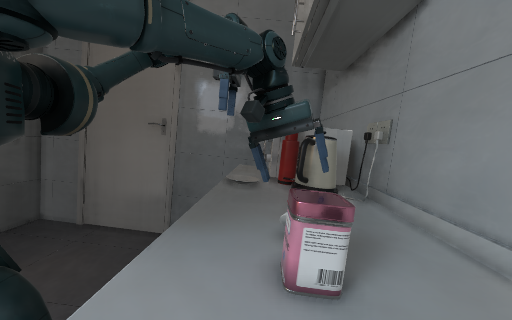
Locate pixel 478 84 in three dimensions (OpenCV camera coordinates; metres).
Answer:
(0.478, -0.162, 0.468)

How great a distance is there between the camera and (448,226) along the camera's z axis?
1.601 ft

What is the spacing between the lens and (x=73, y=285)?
130.4 centimetres

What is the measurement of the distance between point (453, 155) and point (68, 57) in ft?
8.95

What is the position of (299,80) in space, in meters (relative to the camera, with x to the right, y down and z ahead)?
(0.373, -0.682, 1.871)

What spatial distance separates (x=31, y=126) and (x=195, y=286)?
8.473 feet

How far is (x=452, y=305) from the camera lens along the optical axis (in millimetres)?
279

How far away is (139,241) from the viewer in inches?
74.21

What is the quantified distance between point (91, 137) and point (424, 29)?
243.7cm

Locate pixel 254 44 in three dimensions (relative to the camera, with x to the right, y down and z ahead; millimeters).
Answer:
(-2, -163, 307)

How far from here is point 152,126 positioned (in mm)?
1970

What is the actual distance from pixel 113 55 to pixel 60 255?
165.9 centimetres

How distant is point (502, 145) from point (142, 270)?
0.64 metres

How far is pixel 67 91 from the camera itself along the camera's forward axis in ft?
1.56

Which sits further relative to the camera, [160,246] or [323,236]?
[160,246]

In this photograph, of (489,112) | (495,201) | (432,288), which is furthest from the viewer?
(489,112)

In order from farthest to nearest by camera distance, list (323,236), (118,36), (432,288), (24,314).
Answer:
(24,314)
(432,288)
(323,236)
(118,36)

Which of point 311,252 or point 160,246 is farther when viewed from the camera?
point 160,246

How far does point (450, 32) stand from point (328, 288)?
0.70 meters

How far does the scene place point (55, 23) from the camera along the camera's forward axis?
0.546 ft

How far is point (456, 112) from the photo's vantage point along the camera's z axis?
20.29 inches

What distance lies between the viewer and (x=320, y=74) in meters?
1.86

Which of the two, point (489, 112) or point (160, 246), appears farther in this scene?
point (489, 112)
